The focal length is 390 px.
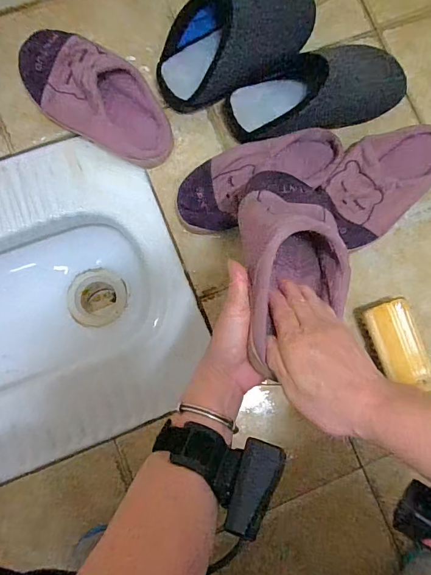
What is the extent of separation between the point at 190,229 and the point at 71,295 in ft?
0.869

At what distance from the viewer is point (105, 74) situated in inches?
20.97

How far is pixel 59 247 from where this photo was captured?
2.610 feet

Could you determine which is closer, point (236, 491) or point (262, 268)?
point (236, 491)

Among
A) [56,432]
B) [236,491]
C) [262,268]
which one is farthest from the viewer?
[56,432]

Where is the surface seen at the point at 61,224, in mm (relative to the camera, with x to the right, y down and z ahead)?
(-228, -93, 579)

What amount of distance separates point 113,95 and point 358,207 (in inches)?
14.84

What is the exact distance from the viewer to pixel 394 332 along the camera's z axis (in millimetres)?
528

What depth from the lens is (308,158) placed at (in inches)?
22.05

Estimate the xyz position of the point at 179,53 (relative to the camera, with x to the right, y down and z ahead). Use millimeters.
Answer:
(-50, -326, 547)

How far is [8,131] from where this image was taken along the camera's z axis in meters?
0.572

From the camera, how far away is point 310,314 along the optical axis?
35.2 centimetres

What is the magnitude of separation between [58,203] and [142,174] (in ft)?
0.422

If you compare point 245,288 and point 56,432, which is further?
point 56,432

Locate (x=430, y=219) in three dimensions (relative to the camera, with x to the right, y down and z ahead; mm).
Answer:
(322, -102, 590)

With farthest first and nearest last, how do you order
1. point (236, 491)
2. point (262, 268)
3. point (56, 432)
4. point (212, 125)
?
point (212, 125) → point (56, 432) → point (262, 268) → point (236, 491)

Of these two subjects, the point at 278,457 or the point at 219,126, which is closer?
the point at 278,457

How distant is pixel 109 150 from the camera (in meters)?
0.572

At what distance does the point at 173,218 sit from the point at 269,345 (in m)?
0.291

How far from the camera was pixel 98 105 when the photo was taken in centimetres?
54.6

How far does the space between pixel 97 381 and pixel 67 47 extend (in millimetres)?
473

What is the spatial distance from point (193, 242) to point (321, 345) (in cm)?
29.6

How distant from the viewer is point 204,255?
1.839 ft
